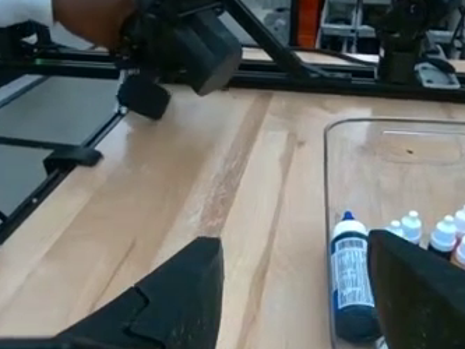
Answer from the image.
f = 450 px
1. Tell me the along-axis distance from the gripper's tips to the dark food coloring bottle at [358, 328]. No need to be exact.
approx. 5 inches
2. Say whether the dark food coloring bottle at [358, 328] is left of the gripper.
nope
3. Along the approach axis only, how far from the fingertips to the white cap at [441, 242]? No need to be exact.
approx. 8 inches
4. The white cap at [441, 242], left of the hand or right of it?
right
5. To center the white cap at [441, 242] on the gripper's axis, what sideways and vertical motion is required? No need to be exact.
right: 5 inches and down: 4 inches
